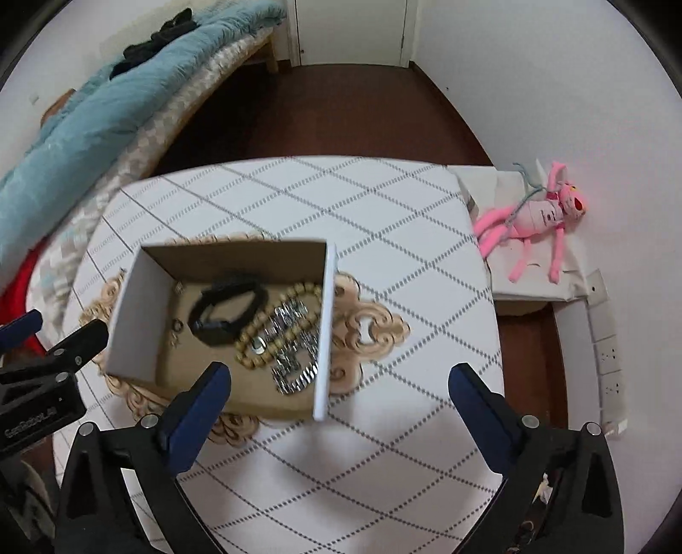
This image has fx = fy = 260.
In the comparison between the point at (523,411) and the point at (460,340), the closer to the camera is the point at (460,340).
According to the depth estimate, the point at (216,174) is 0.32 m from the camera.
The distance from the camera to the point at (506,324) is 0.67 m.
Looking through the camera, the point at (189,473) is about 0.17 m away.
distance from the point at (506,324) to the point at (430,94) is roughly 1.50 m
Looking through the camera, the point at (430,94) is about 1.28 m away.
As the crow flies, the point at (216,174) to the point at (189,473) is 0.36 m.
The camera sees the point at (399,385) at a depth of 0.21 m.
